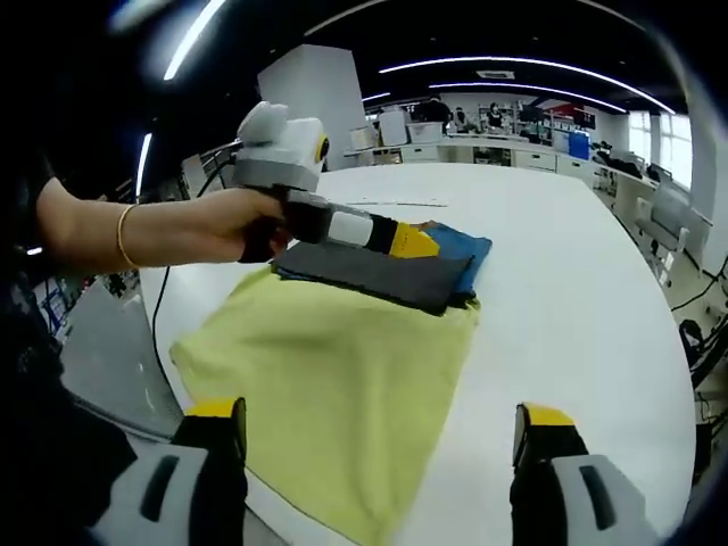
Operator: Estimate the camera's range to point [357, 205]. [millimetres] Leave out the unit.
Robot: 601
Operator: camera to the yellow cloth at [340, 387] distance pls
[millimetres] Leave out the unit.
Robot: 192
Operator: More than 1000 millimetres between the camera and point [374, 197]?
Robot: Nope
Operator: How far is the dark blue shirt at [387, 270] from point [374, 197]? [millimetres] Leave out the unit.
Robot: 394
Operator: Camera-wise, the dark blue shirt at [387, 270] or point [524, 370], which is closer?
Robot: point [524, 370]
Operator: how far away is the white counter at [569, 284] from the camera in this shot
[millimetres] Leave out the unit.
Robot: 233
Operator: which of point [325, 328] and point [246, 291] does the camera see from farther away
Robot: point [246, 291]
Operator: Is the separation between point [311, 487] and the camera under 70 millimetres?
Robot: Nope
